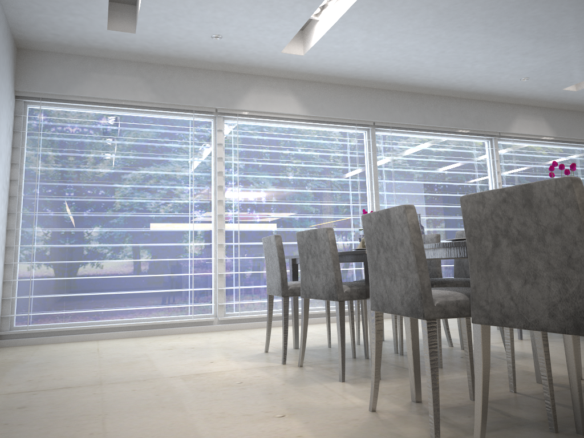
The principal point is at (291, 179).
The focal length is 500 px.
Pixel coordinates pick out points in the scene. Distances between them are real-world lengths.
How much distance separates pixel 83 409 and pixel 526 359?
7.71ft

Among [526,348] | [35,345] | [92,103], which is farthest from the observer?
[92,103]

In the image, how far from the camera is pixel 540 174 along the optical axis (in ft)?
21.5

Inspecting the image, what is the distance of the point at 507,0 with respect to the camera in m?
3.82

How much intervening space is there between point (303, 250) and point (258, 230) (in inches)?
87.4

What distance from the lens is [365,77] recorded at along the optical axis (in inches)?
210

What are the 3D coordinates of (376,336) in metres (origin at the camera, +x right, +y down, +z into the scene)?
(0.33, 0.61, 1.97)

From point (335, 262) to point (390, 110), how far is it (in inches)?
135

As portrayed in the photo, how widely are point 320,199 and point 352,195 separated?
1.27ft

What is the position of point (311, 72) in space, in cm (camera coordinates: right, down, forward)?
(19, -109, 513)

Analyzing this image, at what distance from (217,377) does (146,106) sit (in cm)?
292

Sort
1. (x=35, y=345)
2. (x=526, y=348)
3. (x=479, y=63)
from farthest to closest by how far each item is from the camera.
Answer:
(x=479, y=63), (x=35, y=345), (x=526, y=348)

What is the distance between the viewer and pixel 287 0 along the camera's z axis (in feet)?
12.2

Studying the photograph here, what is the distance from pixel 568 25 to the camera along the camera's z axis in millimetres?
4271

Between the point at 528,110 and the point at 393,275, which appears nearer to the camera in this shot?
the point at 393,275

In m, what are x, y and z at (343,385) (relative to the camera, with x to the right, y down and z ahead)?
(0.24, 0.98, 2.39)

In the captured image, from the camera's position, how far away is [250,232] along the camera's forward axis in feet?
16.5

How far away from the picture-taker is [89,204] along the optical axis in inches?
179

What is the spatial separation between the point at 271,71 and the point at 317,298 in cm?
293

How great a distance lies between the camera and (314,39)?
449cm

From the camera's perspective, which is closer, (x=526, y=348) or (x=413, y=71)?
(x=526, y=348)

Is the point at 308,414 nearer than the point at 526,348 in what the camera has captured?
Yes

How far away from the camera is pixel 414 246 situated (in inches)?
65.8
